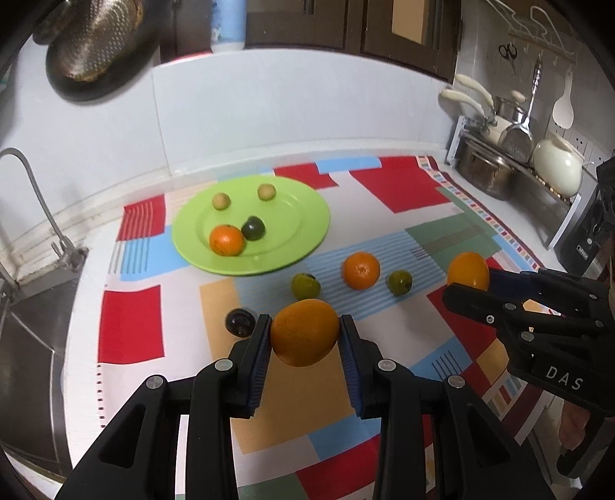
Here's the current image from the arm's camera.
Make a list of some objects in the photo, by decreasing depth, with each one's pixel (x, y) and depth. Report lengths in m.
stainless steel pot: [491, 173], 0.434 m
small beige fruit: [266, 192], 0.345 m
small beige fruit: [221, 201], 0.326 m
green plate: [296, 221], 0.320 m
dark purple fruit: [253, 229], 0.281 m
green lime: [399, 282], 0.235 m
green lime: [304, 286], 0.227 m
dark purple fruit: [240, 322], 0.197 m

